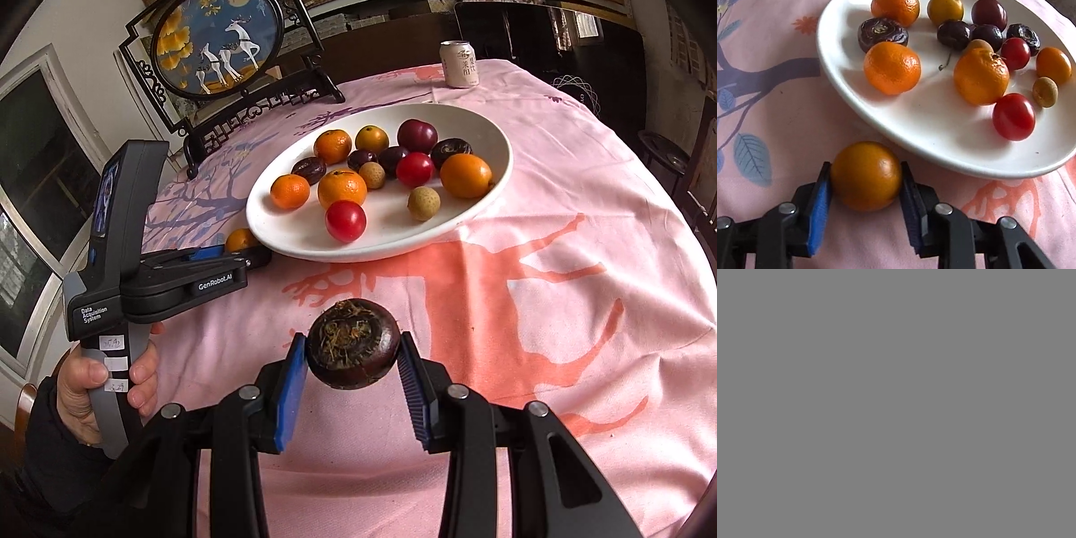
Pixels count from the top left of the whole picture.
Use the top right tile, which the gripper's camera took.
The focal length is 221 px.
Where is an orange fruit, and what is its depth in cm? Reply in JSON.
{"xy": [866, 176], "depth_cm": 9.6}
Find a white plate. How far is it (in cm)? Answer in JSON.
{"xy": [936, 142], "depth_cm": 12.7}
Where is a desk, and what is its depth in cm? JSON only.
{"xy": [721, 135], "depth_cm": 14.0}
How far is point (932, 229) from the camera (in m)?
0.071
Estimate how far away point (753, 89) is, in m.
0.164
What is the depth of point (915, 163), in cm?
13.0
